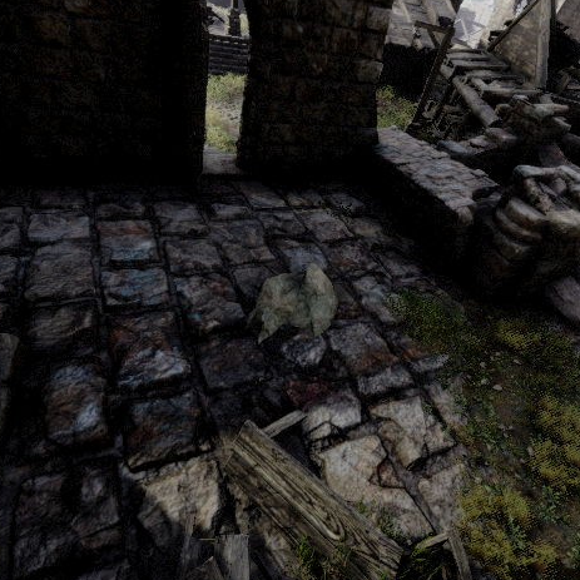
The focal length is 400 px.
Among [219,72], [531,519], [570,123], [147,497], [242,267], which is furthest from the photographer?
[219,72]

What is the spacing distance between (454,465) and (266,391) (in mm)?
2404

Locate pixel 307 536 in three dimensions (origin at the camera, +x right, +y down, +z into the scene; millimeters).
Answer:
(154, 2082, 3397)

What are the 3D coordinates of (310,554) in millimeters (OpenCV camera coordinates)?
(190, 2426, 3697)

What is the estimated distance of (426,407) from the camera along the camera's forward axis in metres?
5.23

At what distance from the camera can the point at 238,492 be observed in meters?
4.05

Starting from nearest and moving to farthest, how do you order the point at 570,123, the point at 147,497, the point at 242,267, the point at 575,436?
the point at 147,497, the point at 575,436, the point at 242,267, the point at 570,123

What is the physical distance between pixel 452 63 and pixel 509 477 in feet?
74.8

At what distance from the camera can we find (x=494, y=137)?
1158 centimetres

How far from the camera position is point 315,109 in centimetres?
865

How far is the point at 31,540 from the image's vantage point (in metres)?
3.47

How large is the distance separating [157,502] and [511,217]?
6573 mm

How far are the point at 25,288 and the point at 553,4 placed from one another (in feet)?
78.5

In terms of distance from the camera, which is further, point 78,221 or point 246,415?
point 78,221

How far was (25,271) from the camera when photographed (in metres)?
5.67

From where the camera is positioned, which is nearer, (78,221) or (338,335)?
(338,335)

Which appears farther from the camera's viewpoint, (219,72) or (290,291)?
(219,72)

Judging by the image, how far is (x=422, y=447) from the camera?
15.8 feet

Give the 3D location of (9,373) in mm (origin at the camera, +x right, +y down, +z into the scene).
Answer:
(-2699, 812, 3962)

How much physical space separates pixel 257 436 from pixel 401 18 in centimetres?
2866

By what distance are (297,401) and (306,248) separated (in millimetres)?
3294

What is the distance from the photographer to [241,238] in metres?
7.30

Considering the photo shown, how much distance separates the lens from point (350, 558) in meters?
3.51
